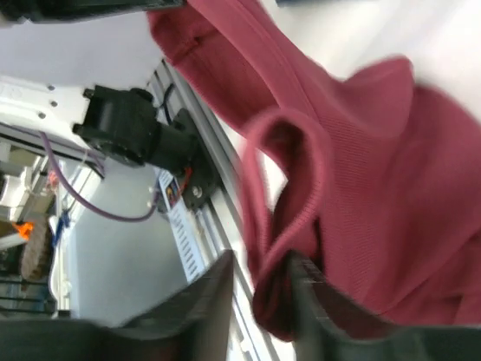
Along the line the hand is pointing, how far ahead of the fingertips does the fabric at x=412, y=210 lie? Reply in plain English.
It's 6.2 cm.

does the tool need to go right to center on the fabric at x=412, y=210
Yes or no?
Yes.

